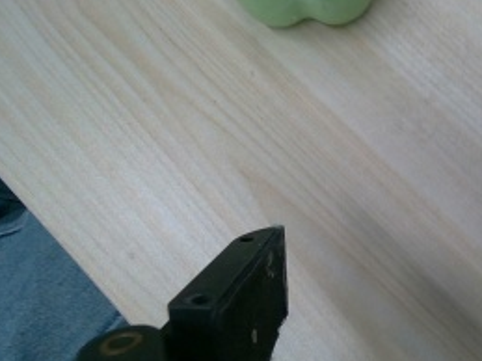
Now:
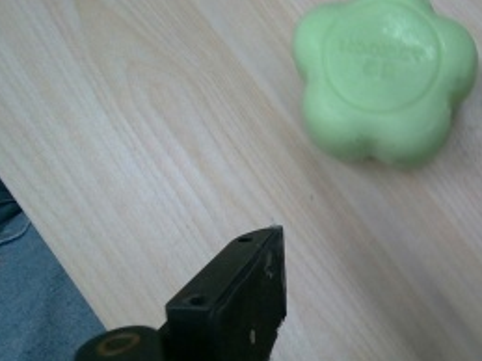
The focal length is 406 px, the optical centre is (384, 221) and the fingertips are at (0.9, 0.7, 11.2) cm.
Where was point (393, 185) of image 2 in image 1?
[335, 47]
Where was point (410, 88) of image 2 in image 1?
out of view
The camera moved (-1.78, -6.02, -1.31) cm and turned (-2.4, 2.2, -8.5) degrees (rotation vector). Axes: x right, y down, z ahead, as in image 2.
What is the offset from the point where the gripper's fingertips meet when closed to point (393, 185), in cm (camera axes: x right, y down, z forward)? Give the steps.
Same point in image 1: (335, 47)
Lens distortion: small
With the camera's turn undone = (335, 47) rotated by (2.4, -2.2, 8.5) degrees = (346, 19)
Disparity in y = 19 − 185 = -166 px
Pixels from centre = 19 − 221 = -202 px
Depth = (focal length × move down − pixels from centre × move ahead) ÷ disparity = (406 × (-6.02) − (-202) × (-1.31)) ÷ (-166) = (-2444.12 − 264.62) ÷ (-166) = -2708.74 ÷ (-166) = 16.3 cm
Right of the camera = (x − centre x) × depth ÷ focal length = (393 − 384) × 16.3 ÷ 406 = 0.4 cm
Down from the camera = (y − centre y) × depth ÷ focal length = (185 − 221) × 16.3 ÷ 406 = -1.4 cm
From the fingertips = (right, down, depth) − fingertips = (0.4, -1.4, 16.3) − (0.9, 0.7, 11.2) = (-0.5, -2.1, 5.1) cm
Between the fingers? no
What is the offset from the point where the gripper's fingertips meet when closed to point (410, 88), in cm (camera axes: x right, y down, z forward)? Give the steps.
Same point in image 1: out of view, so can't triangulate
Depth ≈ 12.8 cm
Right of the camera = (x − centre x) × depth ÷ focal length = (410 − 384) × 12.8 ÷ 406 = 0.8 cm
Down from the camera = (y − centre y) × depth ÷ focal length = (88 − 221) × 12.8 ÷ 406 = -4.2 cm
From the fingertips = (right, down, depth) − fingertips = (0.8, -4.2, 12.8) − (0.9, 0.7, 11.2) = (-0.1, -4.9, 1.6) cm
Between the fingers? no
